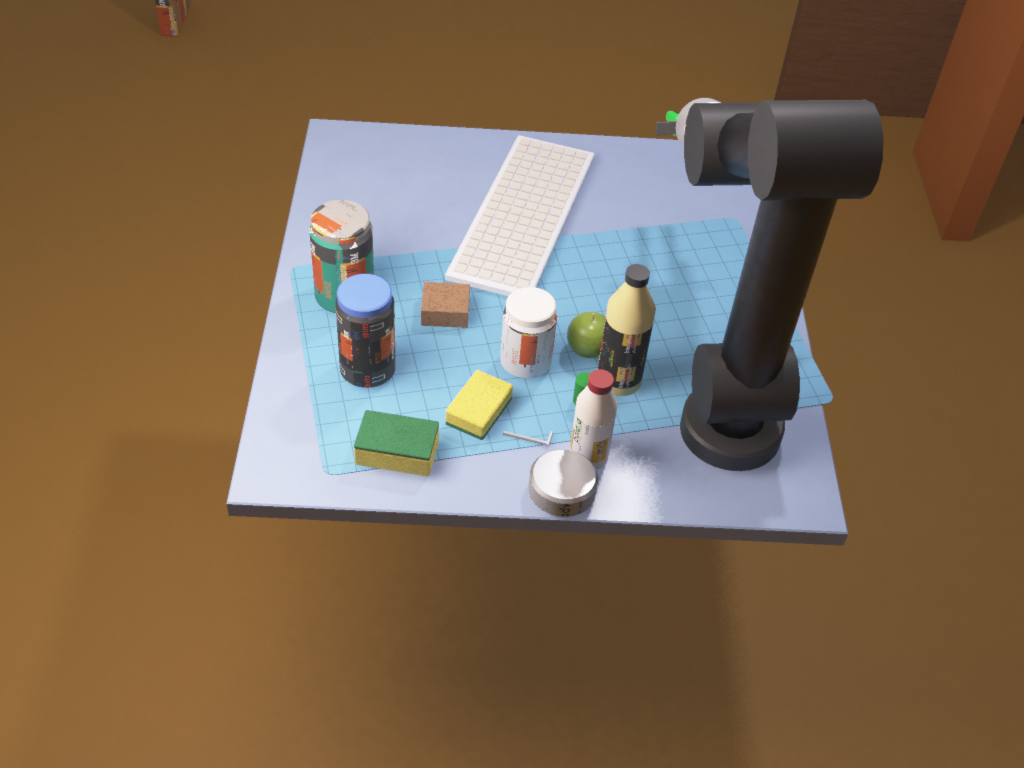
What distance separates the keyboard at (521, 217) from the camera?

188 cm

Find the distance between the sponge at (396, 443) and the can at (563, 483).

21 cm

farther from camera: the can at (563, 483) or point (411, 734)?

point (411, 734)

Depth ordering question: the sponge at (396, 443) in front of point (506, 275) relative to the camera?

yes

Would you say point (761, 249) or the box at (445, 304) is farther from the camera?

the box at (445, 304)

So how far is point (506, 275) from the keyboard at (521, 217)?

13 cm

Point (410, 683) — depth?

219 cm

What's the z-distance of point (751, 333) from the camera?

145 cm

